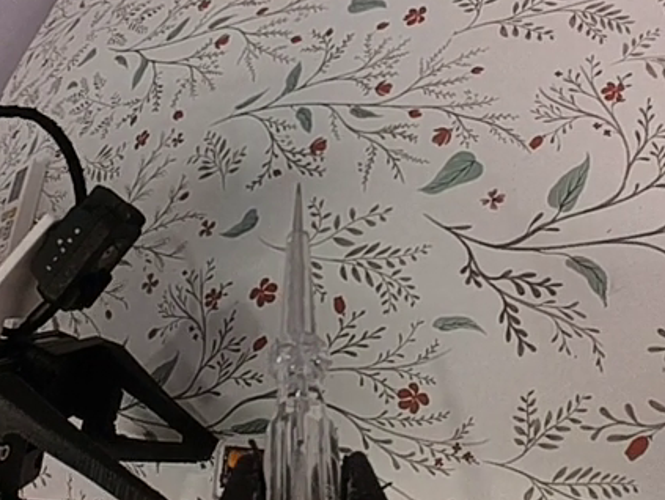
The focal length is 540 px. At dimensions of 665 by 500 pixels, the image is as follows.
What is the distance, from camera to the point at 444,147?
0.278 m

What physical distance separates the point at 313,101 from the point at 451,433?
21.8 centimetres

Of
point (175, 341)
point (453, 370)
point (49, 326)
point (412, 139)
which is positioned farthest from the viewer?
point (49, 326)

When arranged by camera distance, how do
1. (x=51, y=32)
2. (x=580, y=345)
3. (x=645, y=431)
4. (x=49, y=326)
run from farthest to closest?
(x=51, y=32)
(x=49, y=326)
(x=580, y=345)
(x=645, y=431)

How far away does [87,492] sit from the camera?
297 millimetres

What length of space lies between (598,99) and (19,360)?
0.306 meters

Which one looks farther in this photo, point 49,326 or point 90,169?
point 90,169

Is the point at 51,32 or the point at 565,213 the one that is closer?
the point at 565,213

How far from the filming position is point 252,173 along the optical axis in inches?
13.22

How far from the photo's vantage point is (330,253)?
11.25 inches

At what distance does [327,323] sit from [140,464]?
0.468ft

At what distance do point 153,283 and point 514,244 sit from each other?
22.6 cm

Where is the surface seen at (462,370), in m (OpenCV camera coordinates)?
(0.058, 0.054, 0.231)

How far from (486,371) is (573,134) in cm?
12.3

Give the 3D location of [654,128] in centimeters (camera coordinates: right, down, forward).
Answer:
(15.9, -5.5, 22.6)

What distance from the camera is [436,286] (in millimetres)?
251

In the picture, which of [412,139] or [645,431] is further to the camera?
[412,139]

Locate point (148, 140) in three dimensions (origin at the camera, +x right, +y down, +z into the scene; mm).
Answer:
(-146, -86, 404)

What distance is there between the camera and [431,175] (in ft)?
0.903

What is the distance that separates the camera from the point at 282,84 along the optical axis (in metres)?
0.357

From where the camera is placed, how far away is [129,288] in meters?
0.348

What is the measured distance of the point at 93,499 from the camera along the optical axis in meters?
0.293

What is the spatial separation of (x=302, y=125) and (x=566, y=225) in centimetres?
17.5
